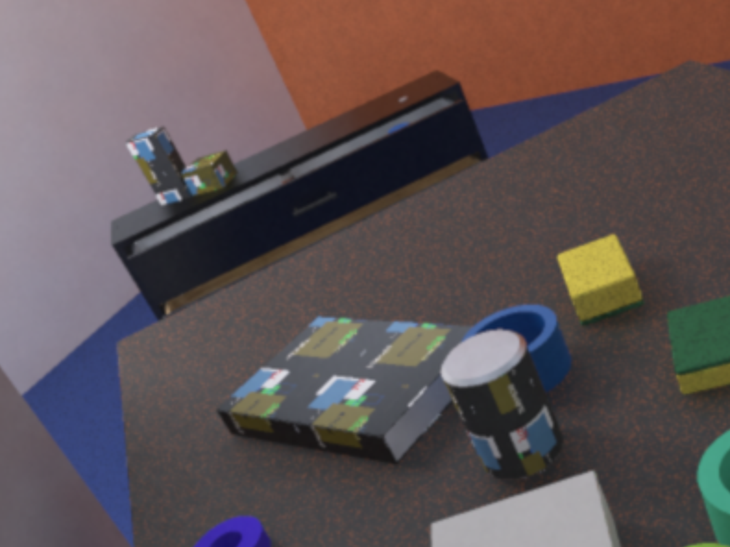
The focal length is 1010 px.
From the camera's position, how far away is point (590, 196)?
4.129 ft

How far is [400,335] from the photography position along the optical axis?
42.08 inches

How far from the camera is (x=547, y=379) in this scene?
92.3cm

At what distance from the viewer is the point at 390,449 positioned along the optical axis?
0.922 m

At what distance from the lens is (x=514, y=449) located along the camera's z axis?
0.813 metres

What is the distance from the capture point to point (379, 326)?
1107mm

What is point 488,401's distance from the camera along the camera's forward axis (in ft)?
2.602

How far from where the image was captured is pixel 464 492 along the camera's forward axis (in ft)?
2.786

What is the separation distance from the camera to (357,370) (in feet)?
3.414
